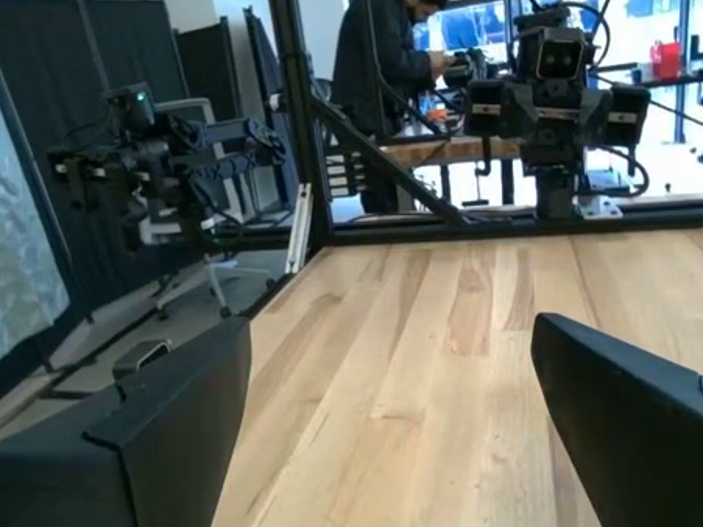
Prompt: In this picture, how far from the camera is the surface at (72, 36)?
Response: Roughly 285.5 cm.

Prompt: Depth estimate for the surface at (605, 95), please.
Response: Roughly 51.5 cm.

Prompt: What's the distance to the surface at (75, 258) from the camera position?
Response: Roughly 283.0 cm.

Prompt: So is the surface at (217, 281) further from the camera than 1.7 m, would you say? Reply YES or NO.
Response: YES.

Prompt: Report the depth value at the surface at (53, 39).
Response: Roughly 270.9 cm.

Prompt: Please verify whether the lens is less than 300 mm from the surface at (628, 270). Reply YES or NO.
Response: NO.

